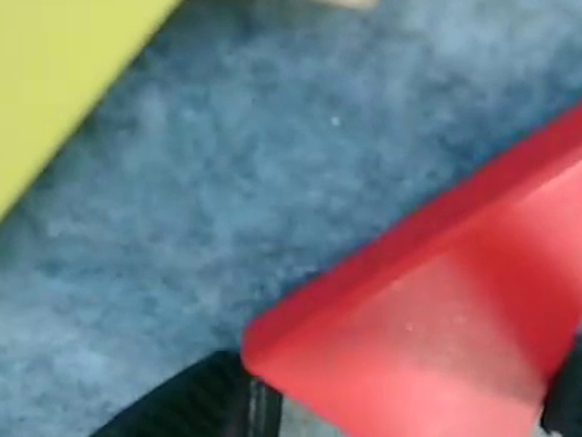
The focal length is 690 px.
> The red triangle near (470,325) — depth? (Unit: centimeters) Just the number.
9.8
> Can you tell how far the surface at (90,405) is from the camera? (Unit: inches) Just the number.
5.1
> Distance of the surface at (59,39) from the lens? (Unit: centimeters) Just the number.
7.9
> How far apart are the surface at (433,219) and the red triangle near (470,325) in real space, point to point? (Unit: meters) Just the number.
0.016
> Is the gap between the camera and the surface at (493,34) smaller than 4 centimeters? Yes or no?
No.
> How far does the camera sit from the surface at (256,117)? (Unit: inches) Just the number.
3.7
